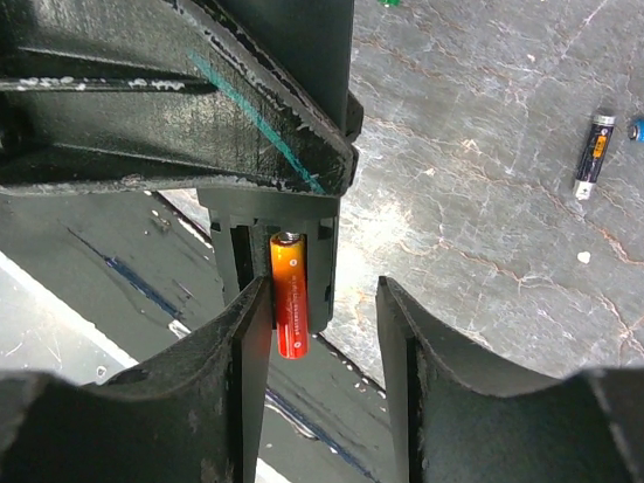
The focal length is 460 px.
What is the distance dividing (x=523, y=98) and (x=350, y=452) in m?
0.263

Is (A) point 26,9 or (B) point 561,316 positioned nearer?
(A) point 26,9

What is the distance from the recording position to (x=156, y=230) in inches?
11.52

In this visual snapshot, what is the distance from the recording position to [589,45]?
210 millimetres

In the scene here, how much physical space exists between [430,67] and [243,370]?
187 mm

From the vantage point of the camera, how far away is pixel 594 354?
0.271m

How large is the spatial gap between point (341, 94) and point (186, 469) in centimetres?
7.5

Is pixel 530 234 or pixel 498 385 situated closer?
pixel 498 385

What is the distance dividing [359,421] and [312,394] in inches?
1.51

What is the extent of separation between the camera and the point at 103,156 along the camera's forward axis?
102mm

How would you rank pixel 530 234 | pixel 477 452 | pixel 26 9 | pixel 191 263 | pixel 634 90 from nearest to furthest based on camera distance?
pixel 477 452 < pixel 26 9 < pixel 634 90 < pixel 530 234 < pixel 191 263

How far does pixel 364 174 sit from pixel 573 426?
0.223 m

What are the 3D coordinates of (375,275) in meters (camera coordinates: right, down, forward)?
(0.033, 0.020, 0.278)

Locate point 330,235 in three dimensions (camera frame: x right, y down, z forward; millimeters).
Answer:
(2, -2, 129)

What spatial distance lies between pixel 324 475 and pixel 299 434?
0.041m

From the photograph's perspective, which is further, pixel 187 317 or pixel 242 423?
pixel 187 317

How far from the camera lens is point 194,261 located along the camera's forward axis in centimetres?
29.6

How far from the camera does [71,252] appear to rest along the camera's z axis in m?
0.309

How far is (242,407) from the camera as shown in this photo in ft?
0.320

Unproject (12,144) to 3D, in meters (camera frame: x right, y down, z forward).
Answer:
(-0.067, -0.021, 0.098)

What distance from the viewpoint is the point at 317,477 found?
0.347 meters

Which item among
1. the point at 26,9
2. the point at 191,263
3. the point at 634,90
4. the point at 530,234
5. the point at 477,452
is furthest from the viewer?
the point at 191,263

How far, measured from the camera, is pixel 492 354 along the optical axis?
0.086m
